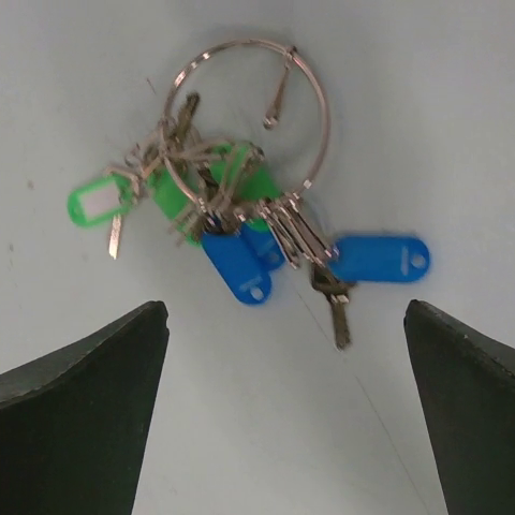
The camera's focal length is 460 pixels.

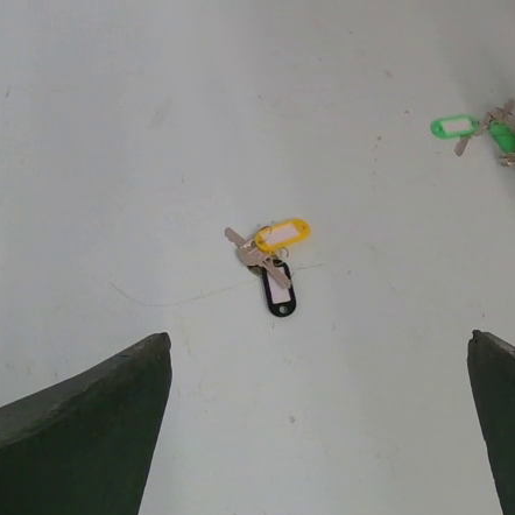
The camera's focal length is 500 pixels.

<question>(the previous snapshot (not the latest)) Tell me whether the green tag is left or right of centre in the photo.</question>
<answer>Left</answer>
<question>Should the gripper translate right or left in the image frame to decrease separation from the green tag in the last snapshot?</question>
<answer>Right</answer>
